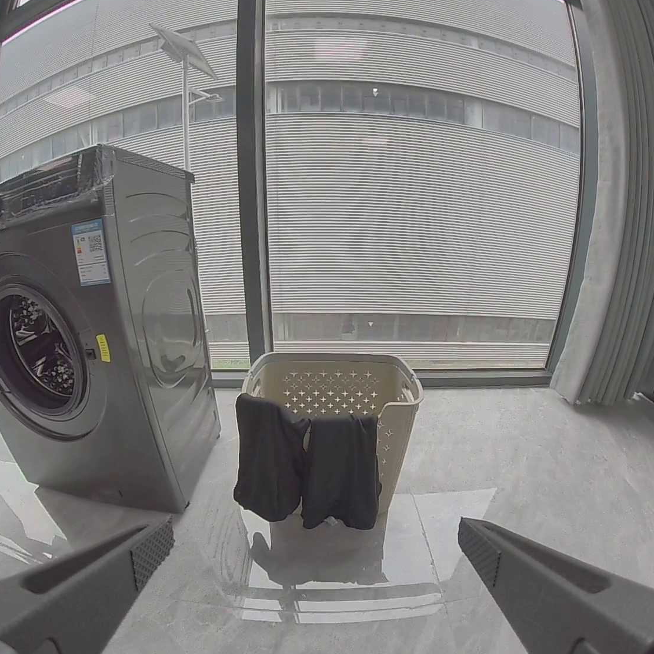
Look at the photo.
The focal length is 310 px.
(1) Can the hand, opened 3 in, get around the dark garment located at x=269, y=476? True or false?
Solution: false
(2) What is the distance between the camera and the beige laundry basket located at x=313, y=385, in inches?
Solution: 32.9
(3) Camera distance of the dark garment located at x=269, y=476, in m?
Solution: 0.582
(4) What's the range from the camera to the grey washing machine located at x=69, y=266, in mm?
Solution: 444
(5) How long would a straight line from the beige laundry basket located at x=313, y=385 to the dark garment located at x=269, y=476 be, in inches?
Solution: 12.5
